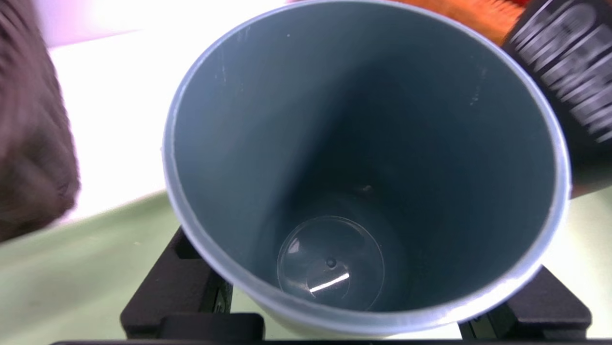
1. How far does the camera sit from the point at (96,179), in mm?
191 mm
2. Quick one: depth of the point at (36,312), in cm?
14.8 cm
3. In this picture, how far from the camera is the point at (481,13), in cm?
30.6 cm
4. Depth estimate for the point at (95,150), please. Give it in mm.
203 mm
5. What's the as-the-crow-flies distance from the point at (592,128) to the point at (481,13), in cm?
26.0 cm
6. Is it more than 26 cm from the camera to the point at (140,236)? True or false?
false
